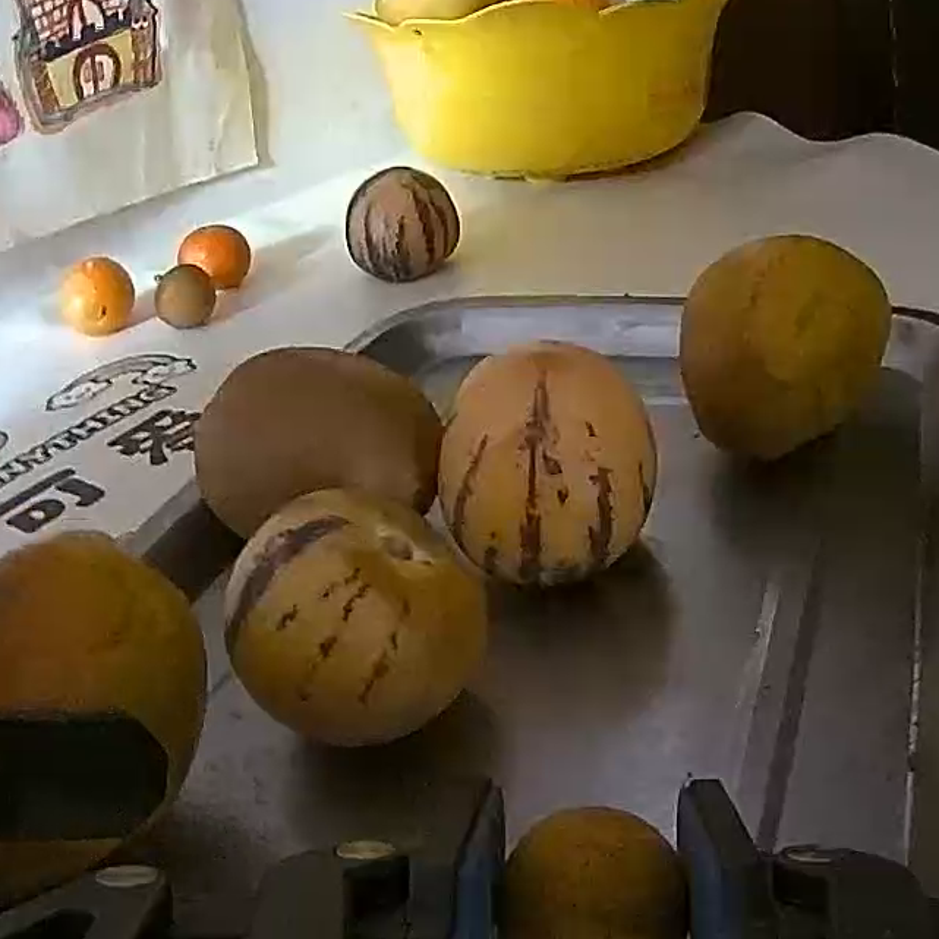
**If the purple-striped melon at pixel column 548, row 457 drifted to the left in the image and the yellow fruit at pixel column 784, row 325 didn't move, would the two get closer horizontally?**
no

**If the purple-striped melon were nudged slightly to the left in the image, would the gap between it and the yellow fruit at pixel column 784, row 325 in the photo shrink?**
no

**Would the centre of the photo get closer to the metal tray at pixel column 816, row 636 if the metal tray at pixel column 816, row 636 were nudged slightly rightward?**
no

